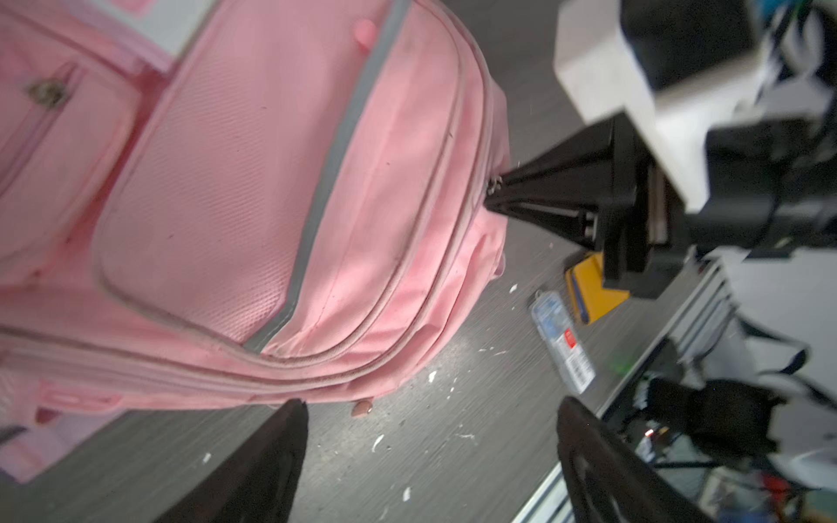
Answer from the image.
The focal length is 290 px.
remaining end effector advance to the grey strip at <390, 28>: 145 mm.
required lateral move for the grey strip at <390, 28>: Left.
